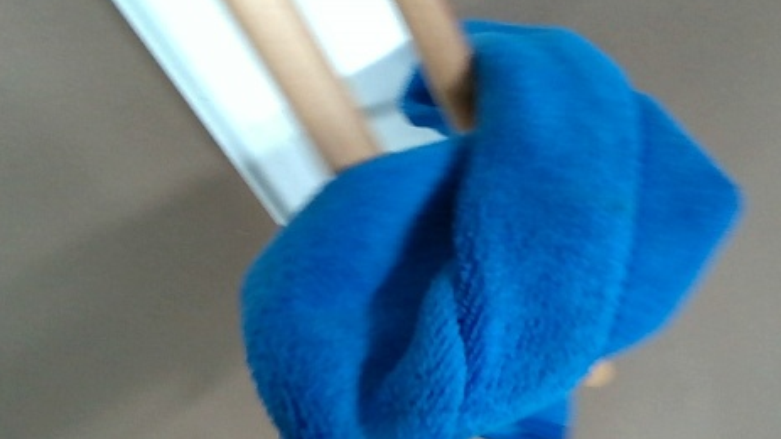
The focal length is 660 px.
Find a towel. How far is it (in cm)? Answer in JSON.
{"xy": [429, 311], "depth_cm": 11.4}
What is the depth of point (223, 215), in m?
0.282
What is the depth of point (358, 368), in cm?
11.1
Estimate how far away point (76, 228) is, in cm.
26.0
